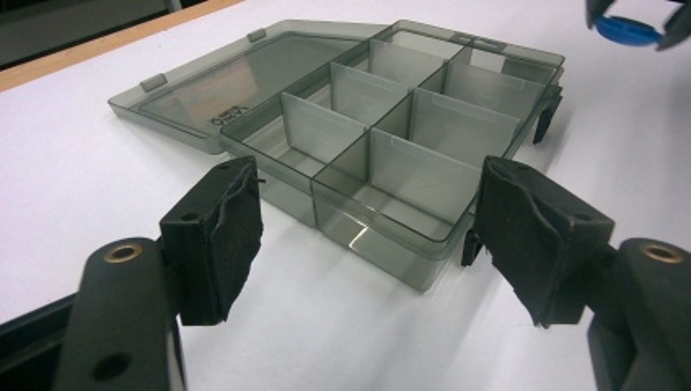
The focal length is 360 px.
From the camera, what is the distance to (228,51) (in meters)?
0.35

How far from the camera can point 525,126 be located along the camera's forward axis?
7.35 inches

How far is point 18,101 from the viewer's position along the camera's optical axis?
0.29m

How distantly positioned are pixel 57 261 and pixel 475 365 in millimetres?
205

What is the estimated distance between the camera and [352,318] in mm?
156

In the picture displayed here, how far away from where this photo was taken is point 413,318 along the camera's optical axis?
0.512 ft

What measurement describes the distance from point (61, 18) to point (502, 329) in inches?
72.32

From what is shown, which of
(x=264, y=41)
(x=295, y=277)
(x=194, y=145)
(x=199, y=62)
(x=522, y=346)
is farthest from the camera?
(x=264, y=41)

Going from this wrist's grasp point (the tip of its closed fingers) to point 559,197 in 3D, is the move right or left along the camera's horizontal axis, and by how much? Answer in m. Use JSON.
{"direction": "right", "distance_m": 0.045}

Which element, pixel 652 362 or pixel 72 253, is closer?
pixel 652 362

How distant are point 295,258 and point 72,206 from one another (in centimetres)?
14.0

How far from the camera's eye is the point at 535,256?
0.08m

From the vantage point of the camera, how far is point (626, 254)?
6.9cm

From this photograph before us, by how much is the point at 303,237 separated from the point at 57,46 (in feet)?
5.72

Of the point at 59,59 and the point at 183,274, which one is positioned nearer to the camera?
the point at 183,274

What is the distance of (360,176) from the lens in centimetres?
20.3

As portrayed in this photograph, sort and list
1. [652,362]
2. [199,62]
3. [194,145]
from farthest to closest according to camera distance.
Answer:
[199,62] > [194,145] > [652,362]

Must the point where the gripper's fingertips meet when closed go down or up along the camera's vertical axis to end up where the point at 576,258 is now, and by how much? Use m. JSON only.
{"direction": "down", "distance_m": 0.018}

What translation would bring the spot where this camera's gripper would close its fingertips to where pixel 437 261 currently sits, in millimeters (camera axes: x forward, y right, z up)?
(35, 32, -31)

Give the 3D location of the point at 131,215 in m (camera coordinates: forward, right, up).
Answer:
(0.200, -0.122, -0.011)

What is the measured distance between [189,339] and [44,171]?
16.8cm

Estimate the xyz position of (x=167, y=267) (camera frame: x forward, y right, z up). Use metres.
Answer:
(0.071, -0.036, -0.015)

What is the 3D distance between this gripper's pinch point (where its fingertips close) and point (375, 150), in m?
0.09

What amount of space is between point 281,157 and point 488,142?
129 millimetres

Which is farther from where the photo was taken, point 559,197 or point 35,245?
point 35,245

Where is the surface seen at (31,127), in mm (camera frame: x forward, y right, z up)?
(262, -234, 51)

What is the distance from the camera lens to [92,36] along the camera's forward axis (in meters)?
1.46
